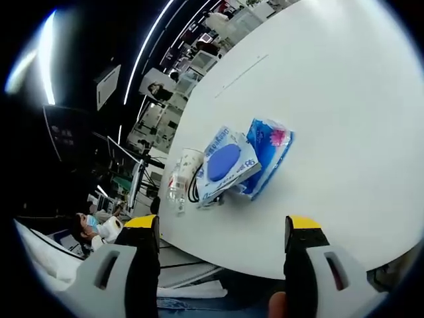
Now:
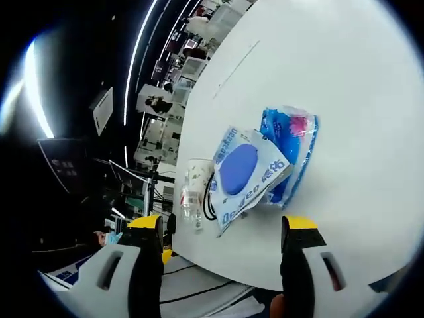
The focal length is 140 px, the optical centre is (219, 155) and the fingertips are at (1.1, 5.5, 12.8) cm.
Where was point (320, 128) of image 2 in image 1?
[294, 142]
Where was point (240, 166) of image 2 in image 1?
[224, 161]
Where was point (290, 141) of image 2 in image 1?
[268, 148]
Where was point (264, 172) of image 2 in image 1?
[239, 166]
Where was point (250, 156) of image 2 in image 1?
[234, 154]
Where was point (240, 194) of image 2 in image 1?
[219, 181]
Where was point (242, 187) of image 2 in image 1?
[222, 176]
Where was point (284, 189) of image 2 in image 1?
[255, 185]
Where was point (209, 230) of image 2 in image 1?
[189, 212]
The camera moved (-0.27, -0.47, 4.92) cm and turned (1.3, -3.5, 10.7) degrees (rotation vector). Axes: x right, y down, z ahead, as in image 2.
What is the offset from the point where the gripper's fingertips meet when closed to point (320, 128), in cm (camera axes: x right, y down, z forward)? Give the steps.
Match in image 1: (294, 142)
Lens distortion: too large to triangulate
Estimated depth ≈ 13.7 cm
Right of the camera ≈ 12.5 cm
Down from the camera ≈ -3.3 cm
Offset = (right, down, depth) - fingertips = (12.5, -3.3, 13.7) - (1.1, 5.5, 12.8) = (11.4, -8.8, 0.9) cm
Would the fingertips close on that exact spot? no
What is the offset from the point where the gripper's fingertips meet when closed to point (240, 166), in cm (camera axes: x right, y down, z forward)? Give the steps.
Match in image 1: (224, 161)
Lens distortion: small
Without the rotation = (224, 161) rotated by (-1.3, 3.5, -10.7) degrees = (234, 162)
Parallax in x = 234 - 240 = -6 px, too small to triangulate
Estimated depth ≈ 19.1 cm
Right of the camera ≈ 3.0 cm
Down from the camera ≈ 1.6 cm
Offset = (right, down, depth) - fingertips = (3.0, 1.6, 19.1) - (1.1, 5.5, 12.8) = (1.9, -3.9, 6.3) cm
Would the fingertips close on that exact spot? no
